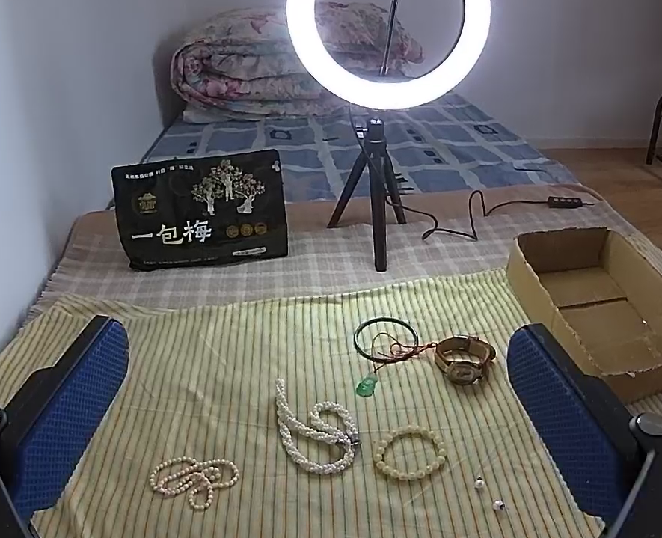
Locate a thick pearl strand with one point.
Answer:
(316,430)

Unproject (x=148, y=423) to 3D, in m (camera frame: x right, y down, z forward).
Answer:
(-0.170, 0.152, 0.400)

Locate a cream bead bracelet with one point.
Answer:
(408, 454)

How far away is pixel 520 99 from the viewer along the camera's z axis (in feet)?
6.001

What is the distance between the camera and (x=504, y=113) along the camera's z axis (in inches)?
73.23

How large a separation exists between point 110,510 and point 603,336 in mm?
538

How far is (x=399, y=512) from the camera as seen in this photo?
33.7 centimetres

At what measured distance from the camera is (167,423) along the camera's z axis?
40.3 cm

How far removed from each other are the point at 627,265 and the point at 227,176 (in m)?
0.558

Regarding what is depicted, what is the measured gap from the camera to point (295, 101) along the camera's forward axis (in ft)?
4.170

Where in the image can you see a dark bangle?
(387, 337)

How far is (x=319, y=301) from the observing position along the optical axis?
0.564m

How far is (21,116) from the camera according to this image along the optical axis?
0.501 m

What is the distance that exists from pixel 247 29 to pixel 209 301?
0.907 metres

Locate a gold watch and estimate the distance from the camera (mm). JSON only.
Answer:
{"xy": [464, 359], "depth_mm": 478}

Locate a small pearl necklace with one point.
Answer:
(194,477)

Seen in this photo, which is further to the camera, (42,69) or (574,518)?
(42,69)

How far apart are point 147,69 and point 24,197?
0.712 m

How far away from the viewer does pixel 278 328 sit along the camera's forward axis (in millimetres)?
524

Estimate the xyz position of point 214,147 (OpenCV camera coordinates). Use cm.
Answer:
(-29.1, -29.7, 109.4)

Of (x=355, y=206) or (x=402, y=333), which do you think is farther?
(x=355, y=206)

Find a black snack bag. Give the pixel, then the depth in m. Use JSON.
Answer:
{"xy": [200, 211], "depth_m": 0.603}

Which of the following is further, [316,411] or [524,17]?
[524,17]
